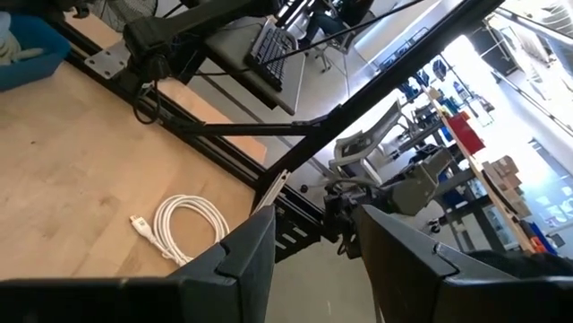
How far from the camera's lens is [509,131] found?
405.0 centimetres

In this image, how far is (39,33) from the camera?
1.599ft

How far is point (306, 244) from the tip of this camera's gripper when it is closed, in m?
0.74

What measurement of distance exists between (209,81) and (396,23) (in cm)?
351.9

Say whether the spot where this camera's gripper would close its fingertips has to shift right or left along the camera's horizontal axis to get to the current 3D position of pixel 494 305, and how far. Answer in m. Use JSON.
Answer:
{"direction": "right", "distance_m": 0.022}

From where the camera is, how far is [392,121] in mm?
2494

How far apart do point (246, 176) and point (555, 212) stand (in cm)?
433.2

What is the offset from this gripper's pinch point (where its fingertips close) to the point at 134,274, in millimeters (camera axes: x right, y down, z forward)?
(-241, 146, 321)

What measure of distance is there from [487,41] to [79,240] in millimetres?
5806

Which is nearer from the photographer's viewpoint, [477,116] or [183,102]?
[183,102]

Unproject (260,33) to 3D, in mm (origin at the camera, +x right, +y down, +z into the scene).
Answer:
(-109, -492, 1090)

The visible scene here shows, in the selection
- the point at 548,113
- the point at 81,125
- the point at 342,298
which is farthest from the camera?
the point at 548,113

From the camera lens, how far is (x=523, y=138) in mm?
3918

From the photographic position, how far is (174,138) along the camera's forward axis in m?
0.64

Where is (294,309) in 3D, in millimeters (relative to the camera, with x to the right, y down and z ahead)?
(32, 896, 1780)

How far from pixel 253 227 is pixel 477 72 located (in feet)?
18.59

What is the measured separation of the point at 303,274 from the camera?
2007 millimetres

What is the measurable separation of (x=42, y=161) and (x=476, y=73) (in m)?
5.59

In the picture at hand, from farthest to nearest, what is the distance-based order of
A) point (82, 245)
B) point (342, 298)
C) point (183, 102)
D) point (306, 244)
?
point (342, 298)
point (306, 244)
point (183, 102)
point (82, 245)

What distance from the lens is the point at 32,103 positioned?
0.46 metres

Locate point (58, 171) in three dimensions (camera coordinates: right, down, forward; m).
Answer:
(-0.349, 0.011, 0.435)

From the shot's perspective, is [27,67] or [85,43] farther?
[85,43]

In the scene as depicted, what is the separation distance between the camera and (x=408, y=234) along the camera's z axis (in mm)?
79

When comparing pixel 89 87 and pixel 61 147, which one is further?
pixel 89 87

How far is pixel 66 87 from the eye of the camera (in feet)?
1.71

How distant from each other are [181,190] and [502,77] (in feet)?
17.47

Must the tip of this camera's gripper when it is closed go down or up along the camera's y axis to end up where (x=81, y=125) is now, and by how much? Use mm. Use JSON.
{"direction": "up", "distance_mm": 88}
